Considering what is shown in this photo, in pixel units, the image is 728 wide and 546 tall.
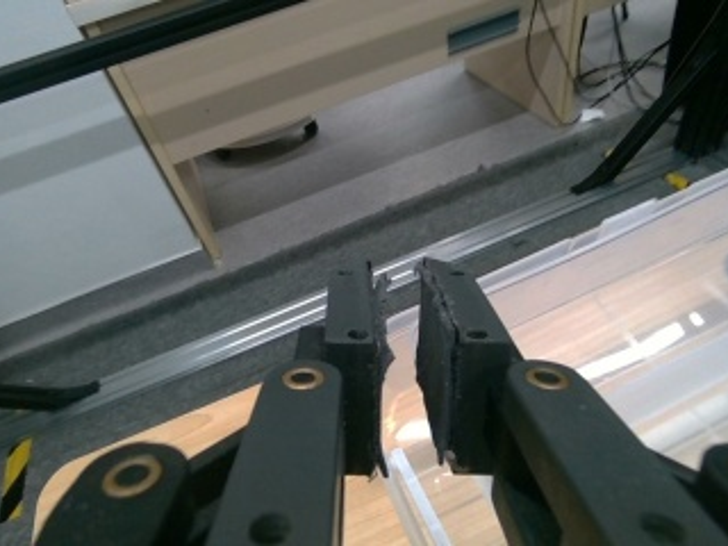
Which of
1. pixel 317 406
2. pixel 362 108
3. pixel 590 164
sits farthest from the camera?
pixel 362 108

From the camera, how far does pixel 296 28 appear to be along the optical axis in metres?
1.146

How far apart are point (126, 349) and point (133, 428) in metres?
0.252

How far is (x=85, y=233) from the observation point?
1214 mm

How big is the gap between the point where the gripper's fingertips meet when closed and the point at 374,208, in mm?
1404

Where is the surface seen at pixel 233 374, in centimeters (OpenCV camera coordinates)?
(-31.1, 24.0, 116.0)

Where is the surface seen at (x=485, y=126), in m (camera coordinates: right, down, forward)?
(0.415, -0.503, 1.705)

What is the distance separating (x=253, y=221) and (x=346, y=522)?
1.338m

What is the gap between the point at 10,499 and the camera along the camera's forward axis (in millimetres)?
1016

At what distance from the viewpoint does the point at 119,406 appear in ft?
3.753

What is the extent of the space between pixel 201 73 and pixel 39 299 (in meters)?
0.737

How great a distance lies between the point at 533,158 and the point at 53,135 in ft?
4.259

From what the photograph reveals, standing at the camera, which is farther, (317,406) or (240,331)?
(240,331)

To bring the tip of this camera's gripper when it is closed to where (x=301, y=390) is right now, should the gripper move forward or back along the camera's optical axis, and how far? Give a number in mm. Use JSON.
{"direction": "back", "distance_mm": 46}

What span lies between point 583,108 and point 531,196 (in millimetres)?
497

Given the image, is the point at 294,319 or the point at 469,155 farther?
the point at 469,155

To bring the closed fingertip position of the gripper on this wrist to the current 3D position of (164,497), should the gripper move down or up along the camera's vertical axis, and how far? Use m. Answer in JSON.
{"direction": "down", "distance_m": 0.016}

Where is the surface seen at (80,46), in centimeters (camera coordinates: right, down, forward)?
(-42.1, -33.6, 71.3)

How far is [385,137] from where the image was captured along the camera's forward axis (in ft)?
5.772

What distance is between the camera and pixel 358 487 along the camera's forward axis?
12.18 inches

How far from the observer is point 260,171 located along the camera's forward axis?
68.74 inches

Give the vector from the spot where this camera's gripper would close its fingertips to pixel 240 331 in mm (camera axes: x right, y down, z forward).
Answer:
(-319, 139, 1123)

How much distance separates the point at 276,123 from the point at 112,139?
39.3cm

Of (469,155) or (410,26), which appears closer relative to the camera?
(410,26)

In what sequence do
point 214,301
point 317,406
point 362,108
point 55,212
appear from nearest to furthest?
point 317,406 → point 55,212 → point 214,301 → point 362,108

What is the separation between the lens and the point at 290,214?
1.546 metres

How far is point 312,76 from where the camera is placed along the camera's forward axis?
122.8 cm
